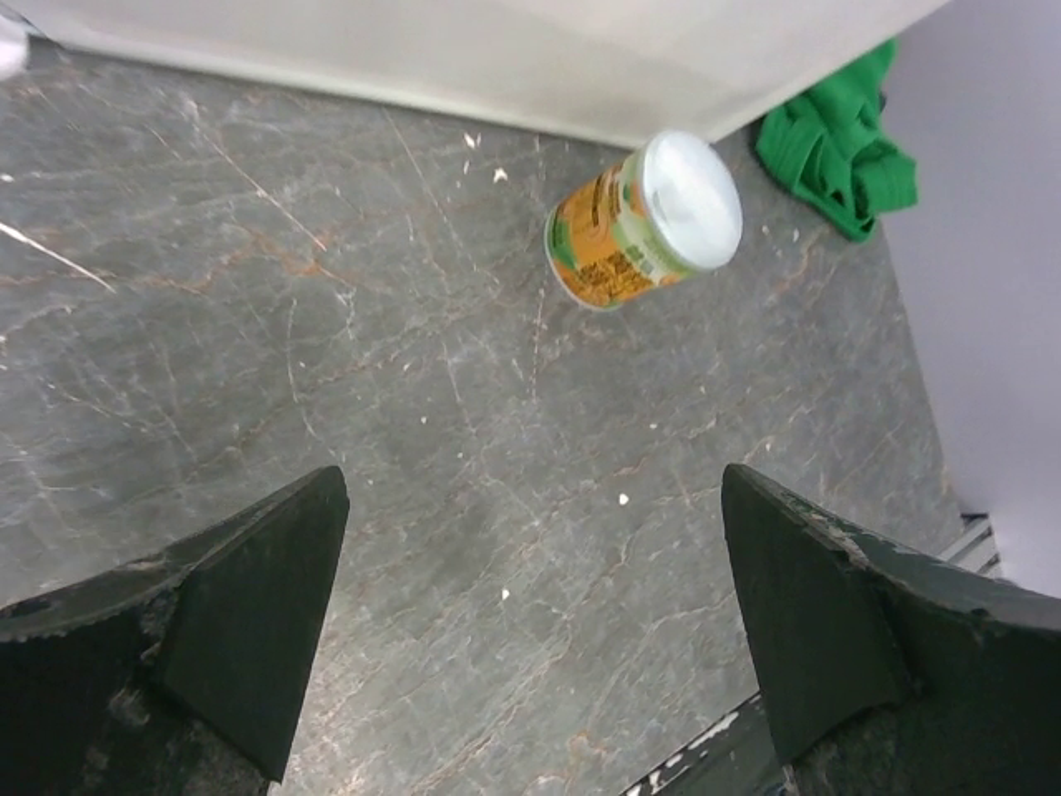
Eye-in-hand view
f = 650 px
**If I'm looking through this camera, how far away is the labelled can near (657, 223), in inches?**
12.7 inches

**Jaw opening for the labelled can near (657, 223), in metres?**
0.070 metres

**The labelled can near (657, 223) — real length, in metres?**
0.110 metres

